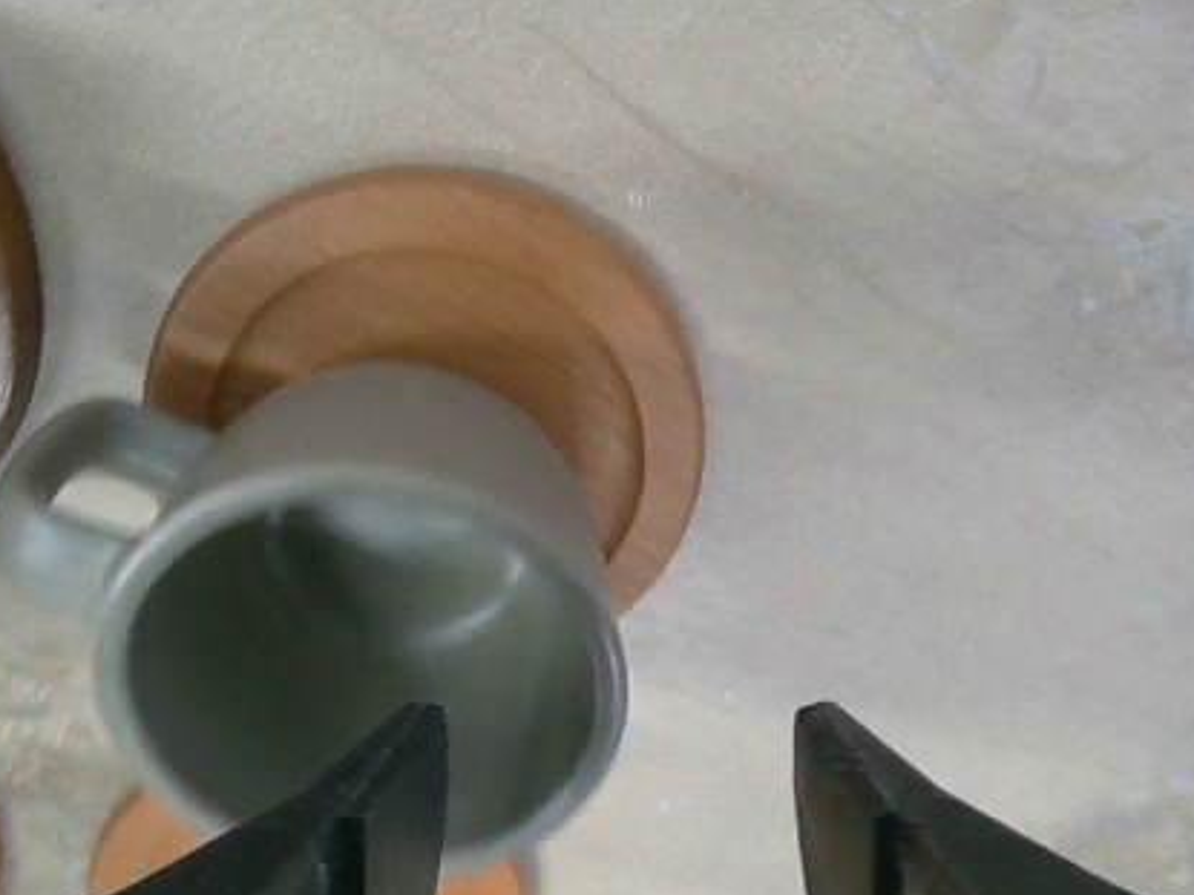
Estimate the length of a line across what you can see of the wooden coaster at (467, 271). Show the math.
Real size ≈ 8.0 cm
Edges: (219, 242), (703, 450)
Size in pixels = sqrt((703 - 219)^2 + (450 - 242)^2) = 527 px
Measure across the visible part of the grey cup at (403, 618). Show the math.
Real size ≈ 6.3 cm
Edges: (97, 660), (604, 591)
Size in pixels = sqrt((604 - 97)^2 + (660 - 591)^2) = 512 px
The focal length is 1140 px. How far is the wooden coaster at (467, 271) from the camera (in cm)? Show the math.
Depth = focal length * real size / size in pixels = 1140 * 8.0 / 527 = 17.3 cm
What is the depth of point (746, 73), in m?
0.163
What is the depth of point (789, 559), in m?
0.209
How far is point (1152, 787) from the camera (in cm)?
24.9
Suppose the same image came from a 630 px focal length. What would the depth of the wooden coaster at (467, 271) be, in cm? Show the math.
Depth = focal length * real size / size in pixels = 630 * 8.0 / 527 = 9.6 cm
